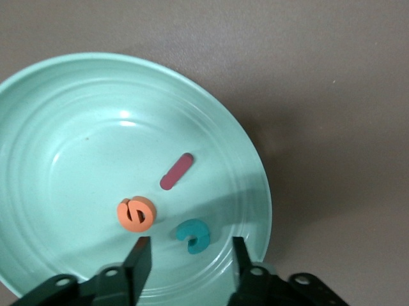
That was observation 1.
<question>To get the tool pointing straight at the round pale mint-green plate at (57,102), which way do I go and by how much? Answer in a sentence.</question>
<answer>I'd say 8.2 centimetres left and 9.6 centimetres up.</answer>
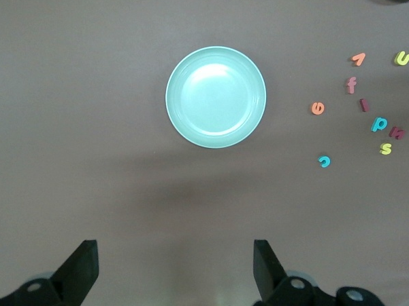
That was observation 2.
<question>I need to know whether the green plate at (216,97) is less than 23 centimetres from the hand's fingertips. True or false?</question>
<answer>false</answer>
